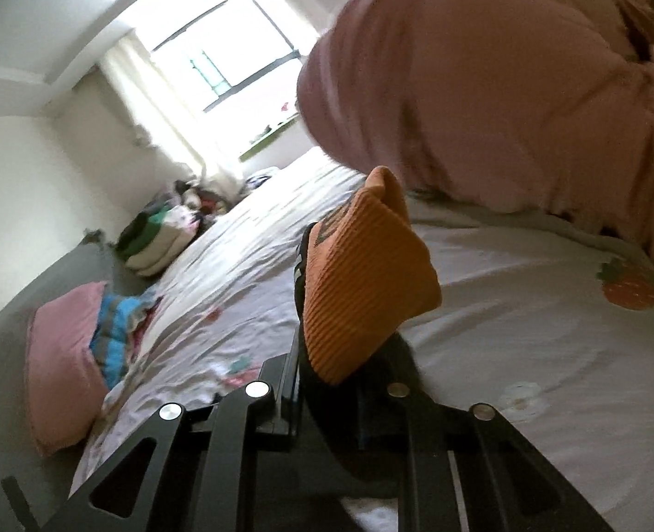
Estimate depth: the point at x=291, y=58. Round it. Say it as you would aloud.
nine feet
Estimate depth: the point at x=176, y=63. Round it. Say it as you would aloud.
eight feet
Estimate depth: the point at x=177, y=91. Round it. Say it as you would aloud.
six feet
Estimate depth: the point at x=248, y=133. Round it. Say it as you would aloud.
nine feet
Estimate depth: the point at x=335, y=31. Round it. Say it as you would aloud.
one foot
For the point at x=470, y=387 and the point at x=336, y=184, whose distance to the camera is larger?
the point at x=336, y=184
